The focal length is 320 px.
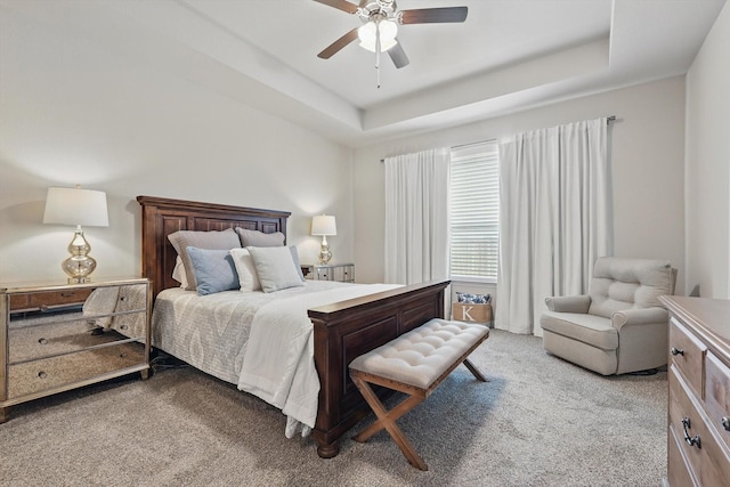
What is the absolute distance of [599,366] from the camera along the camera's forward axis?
254 centimetres

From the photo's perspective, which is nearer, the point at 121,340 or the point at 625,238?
the point at 121,340

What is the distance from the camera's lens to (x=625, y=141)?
3289 millimetres

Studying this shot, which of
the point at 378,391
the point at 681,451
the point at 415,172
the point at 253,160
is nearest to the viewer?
the point at 681,451

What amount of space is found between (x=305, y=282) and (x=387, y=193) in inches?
87.2

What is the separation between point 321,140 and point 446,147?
1.83m

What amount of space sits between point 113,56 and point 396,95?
114 inches

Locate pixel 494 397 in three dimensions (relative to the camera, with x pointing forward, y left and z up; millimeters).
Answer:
(2227, -894, -1063)

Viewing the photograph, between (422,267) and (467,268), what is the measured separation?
606 mm

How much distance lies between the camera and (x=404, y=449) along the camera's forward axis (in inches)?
60.9

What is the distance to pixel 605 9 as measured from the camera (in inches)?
101

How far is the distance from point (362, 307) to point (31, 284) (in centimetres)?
213

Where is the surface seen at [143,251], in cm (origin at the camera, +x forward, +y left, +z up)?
(290, 200, -7)

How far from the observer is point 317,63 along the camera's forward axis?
3.38 meters

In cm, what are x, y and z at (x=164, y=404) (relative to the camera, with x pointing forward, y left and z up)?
(213, 132, -106)

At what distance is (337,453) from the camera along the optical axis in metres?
1.62

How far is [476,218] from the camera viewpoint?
431cm

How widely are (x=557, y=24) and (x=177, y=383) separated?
4.26 metres

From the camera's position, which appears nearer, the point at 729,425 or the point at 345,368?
the point at 729,425

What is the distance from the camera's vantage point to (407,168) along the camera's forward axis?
4719mm

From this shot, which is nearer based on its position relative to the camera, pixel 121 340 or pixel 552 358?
pixel 121 340

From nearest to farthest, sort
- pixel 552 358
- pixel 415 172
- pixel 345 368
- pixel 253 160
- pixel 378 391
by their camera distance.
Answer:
pixel 345 368
pixel 378 391
pixel 552 358
pixel 253 160
pixel 415 172

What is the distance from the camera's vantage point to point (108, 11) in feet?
7.49
